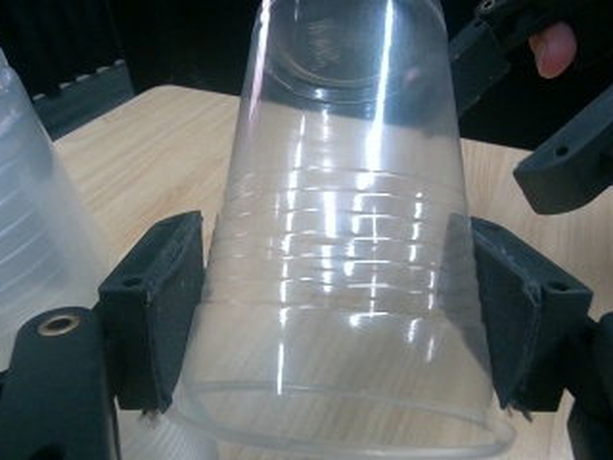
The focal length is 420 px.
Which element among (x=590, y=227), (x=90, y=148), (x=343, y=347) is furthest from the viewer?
(x=90, y=148)

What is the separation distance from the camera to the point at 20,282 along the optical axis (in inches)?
3.18

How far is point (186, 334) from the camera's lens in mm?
84

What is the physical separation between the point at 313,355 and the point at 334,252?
0.02 meters

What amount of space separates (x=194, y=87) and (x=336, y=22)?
1.49 m

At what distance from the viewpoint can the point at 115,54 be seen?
232.5cm

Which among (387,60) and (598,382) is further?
(387,60)

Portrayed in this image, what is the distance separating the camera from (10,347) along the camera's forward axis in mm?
84

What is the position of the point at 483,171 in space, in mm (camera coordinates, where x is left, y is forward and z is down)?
(-154, 371, -51)

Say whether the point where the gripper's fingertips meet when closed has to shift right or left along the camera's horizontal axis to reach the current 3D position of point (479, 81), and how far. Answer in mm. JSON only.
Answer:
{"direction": "right", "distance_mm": 63}

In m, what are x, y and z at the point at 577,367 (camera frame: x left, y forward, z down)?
(-0.044, 0.069, 0.022)

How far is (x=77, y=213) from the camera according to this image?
0.10m

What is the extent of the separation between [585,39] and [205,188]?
280 millimetres

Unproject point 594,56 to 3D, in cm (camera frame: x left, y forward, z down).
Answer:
(-11.5, 17.1, -6.9)

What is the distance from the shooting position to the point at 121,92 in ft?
6.83

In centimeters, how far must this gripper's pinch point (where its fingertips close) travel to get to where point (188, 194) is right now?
26.6

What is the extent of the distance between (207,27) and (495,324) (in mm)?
1436

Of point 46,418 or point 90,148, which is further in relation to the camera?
point 90,148

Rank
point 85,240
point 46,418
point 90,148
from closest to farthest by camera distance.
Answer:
1. point 46,418
2. point 85,240
3. point 90,148

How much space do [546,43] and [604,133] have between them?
74mm

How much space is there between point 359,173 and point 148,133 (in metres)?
0.42

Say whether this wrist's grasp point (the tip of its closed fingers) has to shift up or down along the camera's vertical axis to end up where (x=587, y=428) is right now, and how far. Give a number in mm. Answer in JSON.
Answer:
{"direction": "down", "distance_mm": 23}

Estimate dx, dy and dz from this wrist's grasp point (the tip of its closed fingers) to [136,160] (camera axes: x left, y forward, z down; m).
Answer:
(0.172, 0.289, -0.077)

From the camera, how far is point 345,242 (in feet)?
0.25

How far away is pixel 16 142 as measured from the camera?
76 millimetres

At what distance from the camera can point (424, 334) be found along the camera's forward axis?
2.85 inches
